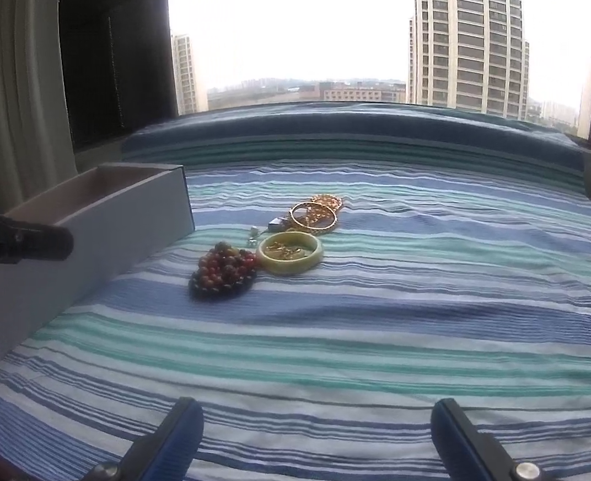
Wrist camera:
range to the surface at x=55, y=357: 0.26 m
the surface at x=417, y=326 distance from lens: 0.28 m
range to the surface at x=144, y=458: 0.07 m
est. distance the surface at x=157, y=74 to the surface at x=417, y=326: 1.01 m
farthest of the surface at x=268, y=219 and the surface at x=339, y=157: the surface at x=339, y=157
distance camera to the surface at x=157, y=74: 0.90 m
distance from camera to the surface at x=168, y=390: 0.23 m
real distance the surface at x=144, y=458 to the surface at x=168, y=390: 0.18 m
